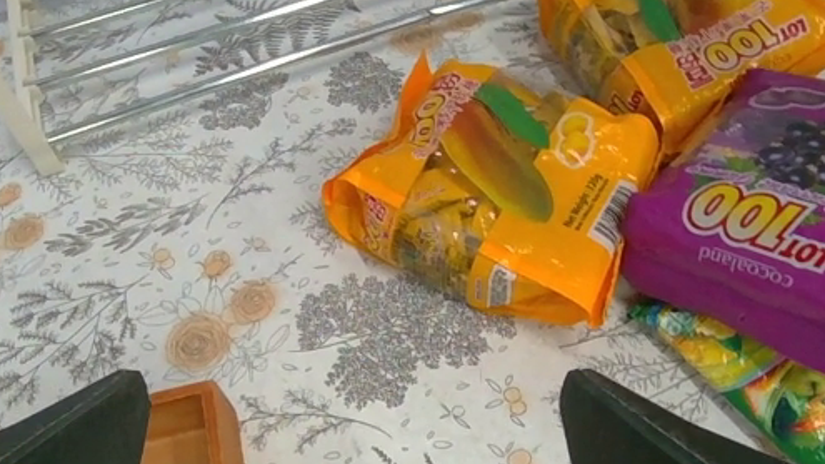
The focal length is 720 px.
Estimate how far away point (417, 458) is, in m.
0.382
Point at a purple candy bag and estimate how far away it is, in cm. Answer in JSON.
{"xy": [809, 227], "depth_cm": 31.8}
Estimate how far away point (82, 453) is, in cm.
11.2
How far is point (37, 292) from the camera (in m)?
0.458
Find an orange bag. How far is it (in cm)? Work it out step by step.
Location: (480, 199)
Endpoints: (373, 147), (616, 232)
Size in the image = sqrt((616 - 373)^2 + (232 - 147)^2) = 257 px
True size: about 14.5 cm
Distance = focal length * true size / size in the image = 720 * 14.5 / 257 = 40.6 cm
